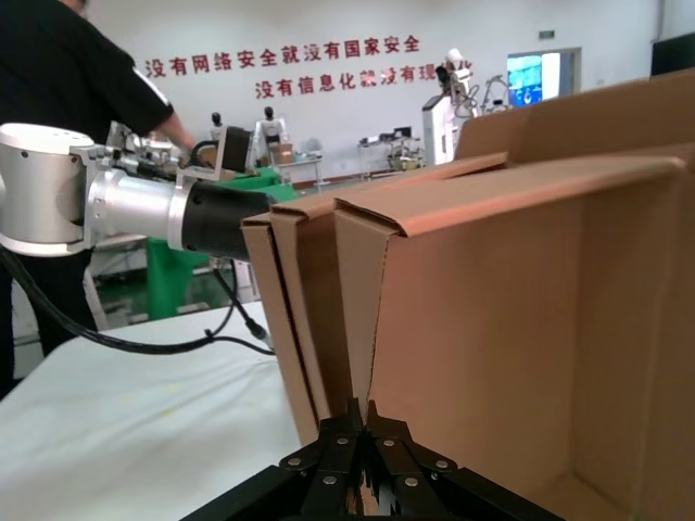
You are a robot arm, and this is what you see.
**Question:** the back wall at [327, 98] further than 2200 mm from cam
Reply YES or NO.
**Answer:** YES

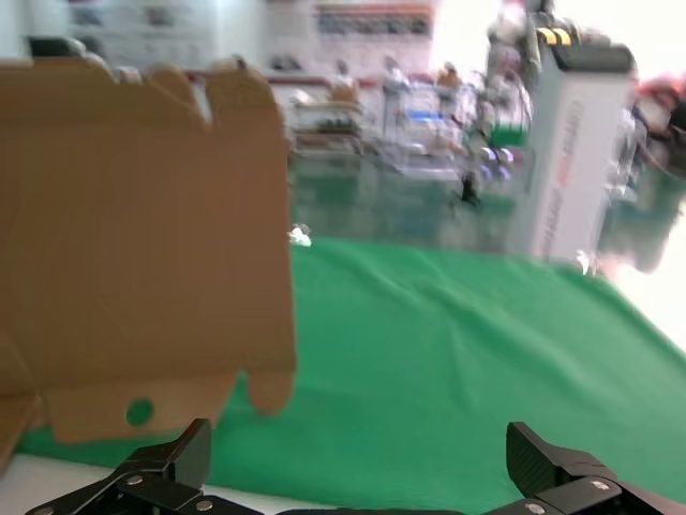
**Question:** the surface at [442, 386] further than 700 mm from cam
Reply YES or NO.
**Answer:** NO

